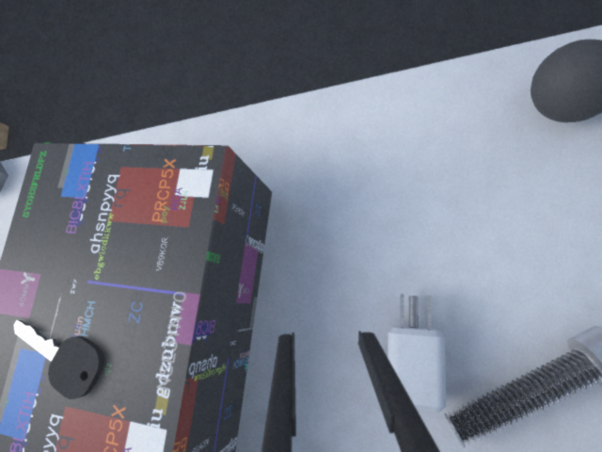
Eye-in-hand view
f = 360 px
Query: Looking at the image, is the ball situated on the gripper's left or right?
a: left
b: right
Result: b
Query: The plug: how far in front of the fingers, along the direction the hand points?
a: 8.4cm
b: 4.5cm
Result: b
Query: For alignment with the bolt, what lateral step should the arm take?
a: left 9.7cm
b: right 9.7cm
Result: b
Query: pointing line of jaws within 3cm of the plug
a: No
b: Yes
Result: a
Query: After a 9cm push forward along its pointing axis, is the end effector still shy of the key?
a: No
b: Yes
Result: a
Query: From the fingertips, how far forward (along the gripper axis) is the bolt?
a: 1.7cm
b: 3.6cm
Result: b
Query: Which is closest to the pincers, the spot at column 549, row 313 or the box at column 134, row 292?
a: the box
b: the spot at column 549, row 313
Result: a
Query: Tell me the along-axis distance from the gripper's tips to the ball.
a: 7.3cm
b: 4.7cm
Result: a
